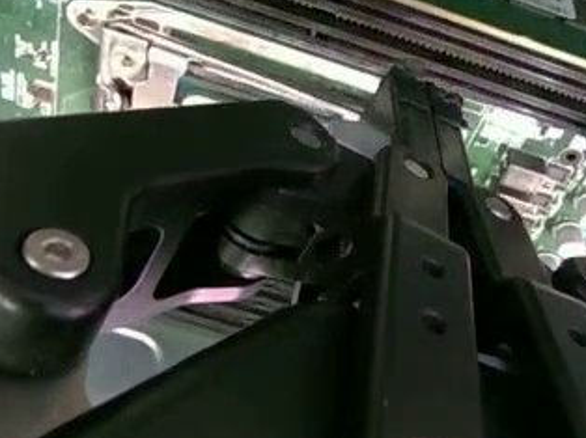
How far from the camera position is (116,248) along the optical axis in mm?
78

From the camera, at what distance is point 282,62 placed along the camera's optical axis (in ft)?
0.59

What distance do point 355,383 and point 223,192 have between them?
1.43 inches

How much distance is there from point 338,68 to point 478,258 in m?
0.08

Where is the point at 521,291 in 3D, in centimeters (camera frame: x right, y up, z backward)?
(3.0, -1.0, -9.6)

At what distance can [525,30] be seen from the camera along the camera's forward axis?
128 mm

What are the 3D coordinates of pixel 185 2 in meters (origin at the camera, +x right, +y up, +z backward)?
(-0.025, 0.050, -0.171)

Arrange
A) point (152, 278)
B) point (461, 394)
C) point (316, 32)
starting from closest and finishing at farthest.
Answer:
point (461, 394), point (152, 278), point (316, 32)

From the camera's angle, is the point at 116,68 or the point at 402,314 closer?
the point at 402,314

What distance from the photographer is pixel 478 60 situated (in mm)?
169

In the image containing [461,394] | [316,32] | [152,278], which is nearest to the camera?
[461,394]

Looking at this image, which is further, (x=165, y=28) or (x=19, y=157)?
(x=165, y=28)

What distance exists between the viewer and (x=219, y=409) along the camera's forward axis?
0.230ft

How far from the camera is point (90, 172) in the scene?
86 mm

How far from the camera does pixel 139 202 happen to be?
0.09m

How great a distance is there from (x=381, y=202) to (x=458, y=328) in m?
0.03

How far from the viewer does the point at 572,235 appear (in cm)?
19.6

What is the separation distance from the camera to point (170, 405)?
6.9cm

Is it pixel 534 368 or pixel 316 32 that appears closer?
pixel 534 368

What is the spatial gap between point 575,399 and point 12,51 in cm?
16.6

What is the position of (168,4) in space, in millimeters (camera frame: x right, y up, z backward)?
(-29, 50, -173)

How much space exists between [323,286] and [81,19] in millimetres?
113

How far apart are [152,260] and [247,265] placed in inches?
0.62
